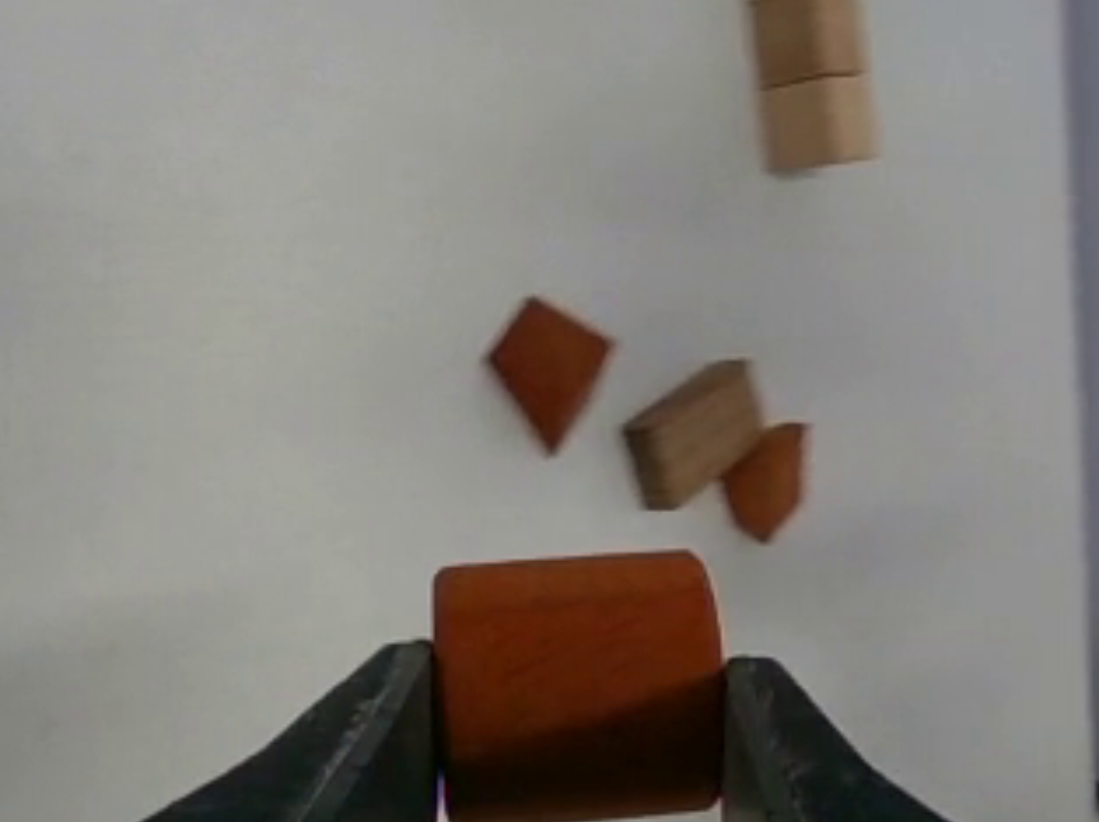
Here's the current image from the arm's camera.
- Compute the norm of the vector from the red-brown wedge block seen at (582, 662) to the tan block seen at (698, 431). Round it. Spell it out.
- Thirty-one centimetres
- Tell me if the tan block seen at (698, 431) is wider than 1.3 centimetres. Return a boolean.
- True
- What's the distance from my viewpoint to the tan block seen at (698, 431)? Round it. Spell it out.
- Forty-five centimetres
